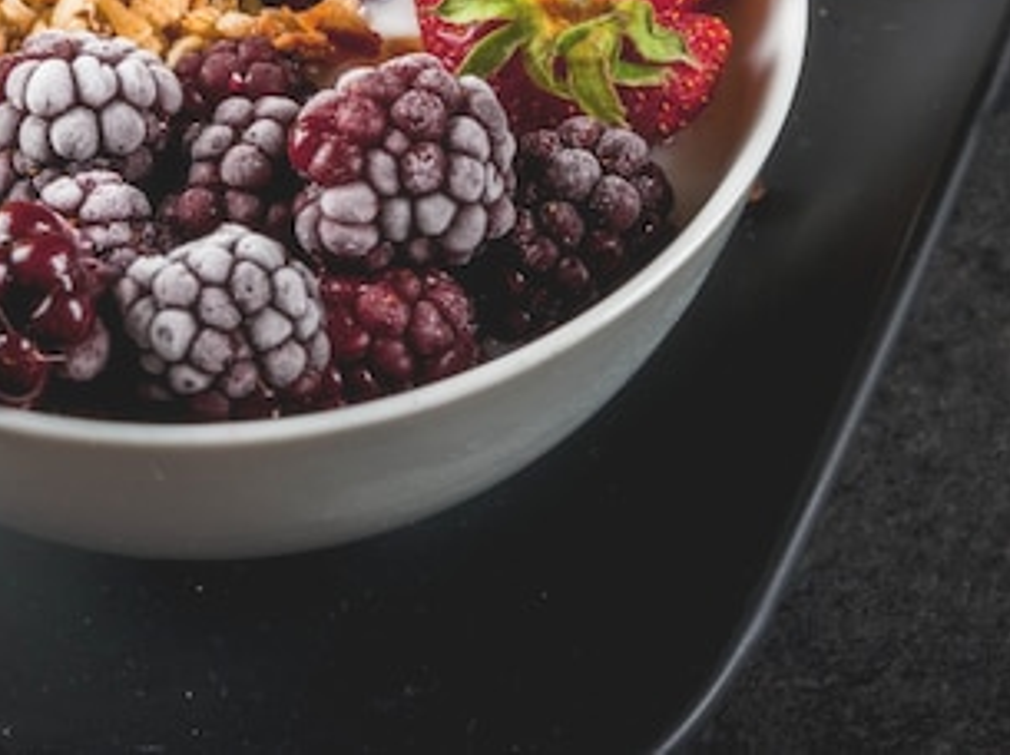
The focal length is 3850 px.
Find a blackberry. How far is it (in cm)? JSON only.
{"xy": [571, 226], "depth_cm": 38.9}
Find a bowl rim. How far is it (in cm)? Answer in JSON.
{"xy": [259, 432], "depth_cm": 36.9}
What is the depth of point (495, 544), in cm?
41.2
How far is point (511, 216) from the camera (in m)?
0.385
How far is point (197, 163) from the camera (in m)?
0.387
